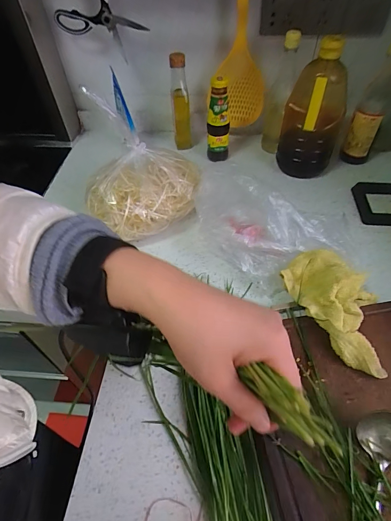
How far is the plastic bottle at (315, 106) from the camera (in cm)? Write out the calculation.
Endpoints: (334, 34), (298, 178)
Real span ≈ 33.5 cm
Span in pixels = √((334 − 298)² + (178 − 34)²) = 148 px
Focal length ≈ 320 px
Depth = focal length × real span / span in pixels = 320 × 33.5 / 148 = 72.4 cm
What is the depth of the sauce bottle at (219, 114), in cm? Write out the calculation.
Endpoints: (218, 76), (218, 161)
Real span ≈ 20.4 cm
Span in pixels = 161 − 76 = 85 px
Depth = focal length × real span / span in pixels = 320 × 20.4 / 85 = 76.8 cm
